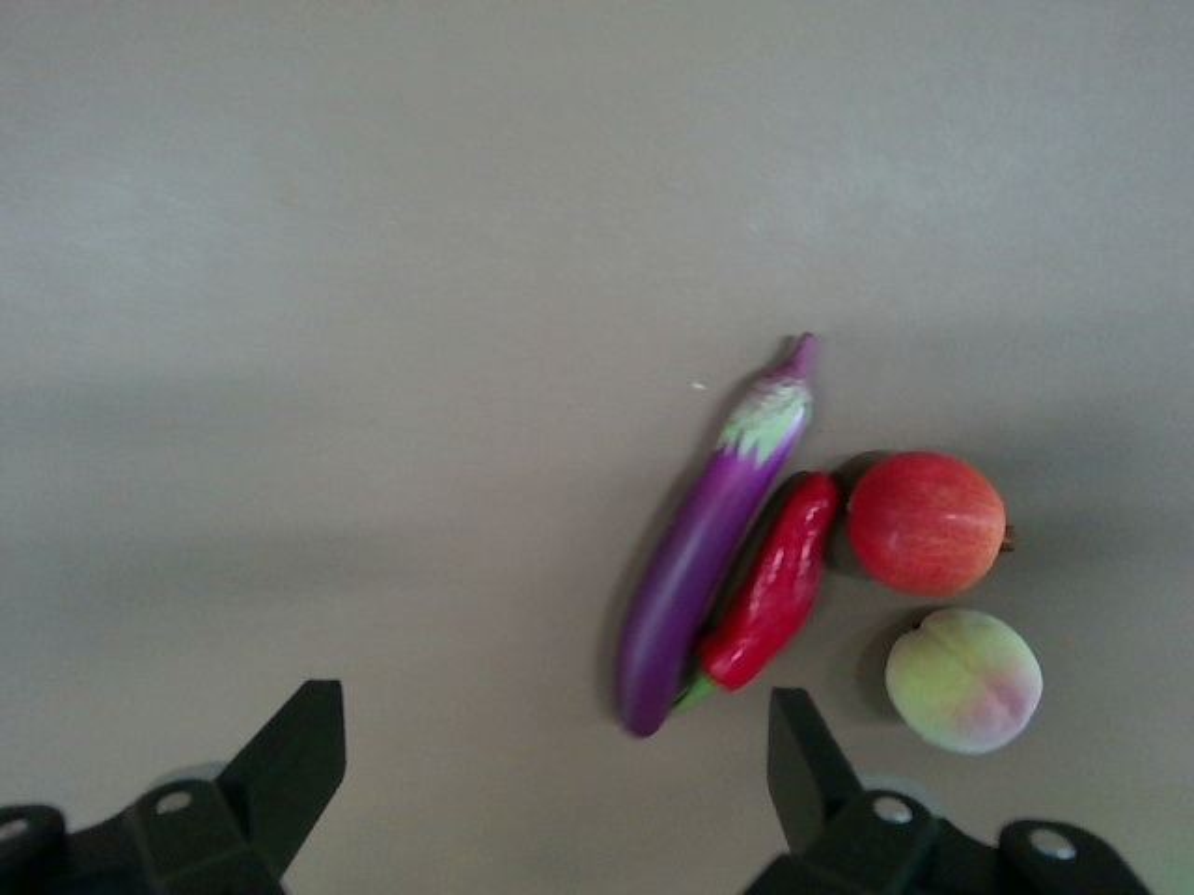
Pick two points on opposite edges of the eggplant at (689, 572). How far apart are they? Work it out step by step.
Physical size ≈ 24.4 cm
Edge pixels: (619, 720), (804, 334)
Apparent size = sqrt((804 - 619)^2 + (720 - 334)^2) = 428 px
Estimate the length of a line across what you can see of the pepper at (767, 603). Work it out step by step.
Physical size ≈ 13.4 cm
Edge pixels: (718, 688), (836, 486)
Apparent size = sqrt((836 - 718)^2 + (688 - 486)^2) = 234 px
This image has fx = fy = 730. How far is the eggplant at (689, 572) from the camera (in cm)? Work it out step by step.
Distance = focal length * physical size / apparent size = 730 * 24.4 / 428 = 41.6 cm
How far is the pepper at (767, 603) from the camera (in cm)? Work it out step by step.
Distance = focal length * physical size / apparent size = 730 * 13.4 / 234 = 41.8 cm
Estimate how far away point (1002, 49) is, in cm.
37.7
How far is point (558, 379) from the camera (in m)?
0.40
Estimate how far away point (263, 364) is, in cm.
38.3
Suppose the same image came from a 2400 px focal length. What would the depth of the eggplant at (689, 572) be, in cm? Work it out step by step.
Distance = focal length * physical size / apparent size = 2400 * 24.4 / 428 = 136.8 cm
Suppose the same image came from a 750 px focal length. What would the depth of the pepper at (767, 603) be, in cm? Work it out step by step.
Distance = focal length * physical size / apparent size = 750 * 13.4 / 234 = 42.9 cm
